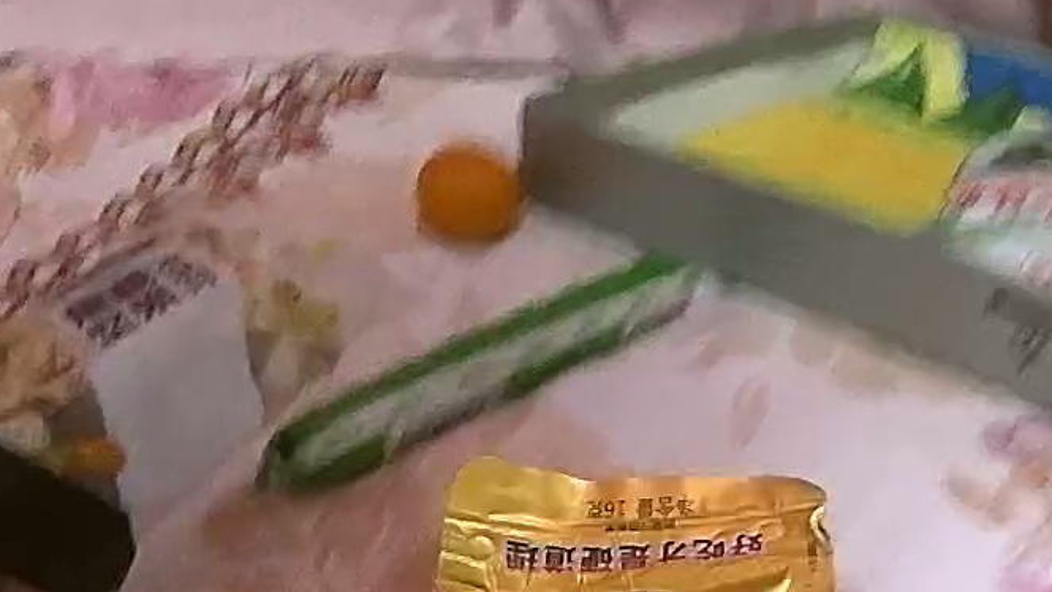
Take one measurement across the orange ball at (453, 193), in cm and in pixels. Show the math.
Actual size ≈ 3.5 cm
Endpoints: (413, 193), (524, 193)
Size in the image = 524 - 413 = 111 px
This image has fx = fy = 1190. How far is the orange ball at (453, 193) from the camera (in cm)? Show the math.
Distance = focal length × actual size / size in the image = 1190 × 3.5 / 111 = 37.5 cm
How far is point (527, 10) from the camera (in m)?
0.549
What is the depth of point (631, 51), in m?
0.535
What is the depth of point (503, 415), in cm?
28.0
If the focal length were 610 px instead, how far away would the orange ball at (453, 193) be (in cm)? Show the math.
Distance = focal length × actual size / size in the image = 610 × 3.5 / 111 = 19.2 cm
